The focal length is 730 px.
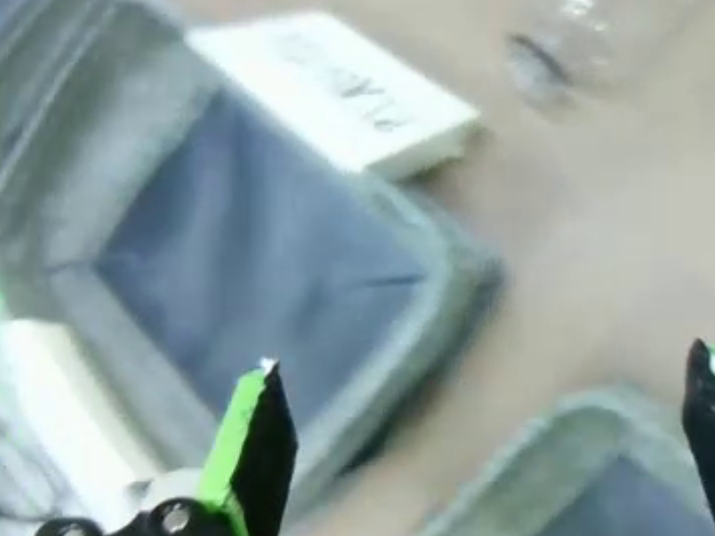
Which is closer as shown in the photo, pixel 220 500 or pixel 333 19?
pixel 220 500

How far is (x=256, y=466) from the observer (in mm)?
127

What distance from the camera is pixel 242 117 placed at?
0.480 m

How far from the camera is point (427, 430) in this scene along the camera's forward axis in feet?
1.366

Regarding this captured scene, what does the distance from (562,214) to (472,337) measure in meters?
0.087

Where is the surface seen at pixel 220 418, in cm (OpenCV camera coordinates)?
(-8.9, 9.7, 46.3)

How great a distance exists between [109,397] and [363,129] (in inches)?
9.21

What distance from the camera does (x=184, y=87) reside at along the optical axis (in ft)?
1.602

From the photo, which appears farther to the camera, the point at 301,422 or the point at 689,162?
the point at 301,422

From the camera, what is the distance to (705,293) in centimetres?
36.8

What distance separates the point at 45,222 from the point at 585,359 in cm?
37.5

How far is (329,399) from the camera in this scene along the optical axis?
1.430ft

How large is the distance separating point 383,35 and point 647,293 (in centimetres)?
23.2

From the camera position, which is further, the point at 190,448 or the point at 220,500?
the point at 190,448

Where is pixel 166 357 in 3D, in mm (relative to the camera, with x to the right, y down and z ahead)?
(-129, 61, 483)

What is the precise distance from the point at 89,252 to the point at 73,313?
4.9 centimetres

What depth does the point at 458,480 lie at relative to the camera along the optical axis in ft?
1.330

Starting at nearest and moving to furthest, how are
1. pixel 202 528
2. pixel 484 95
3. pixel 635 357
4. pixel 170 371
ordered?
1. pixel 202 528
2. pixel 635 357
3. pixel 484 95
4. pixel 170 371

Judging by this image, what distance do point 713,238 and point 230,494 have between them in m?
0.339

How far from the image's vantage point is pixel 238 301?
46.6 cm

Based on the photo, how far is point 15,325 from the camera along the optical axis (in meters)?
0.427

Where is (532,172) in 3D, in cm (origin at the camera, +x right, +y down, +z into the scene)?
(10.1, -5.5, 41.3)

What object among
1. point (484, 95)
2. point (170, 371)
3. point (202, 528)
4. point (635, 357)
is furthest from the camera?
point (170, 371)
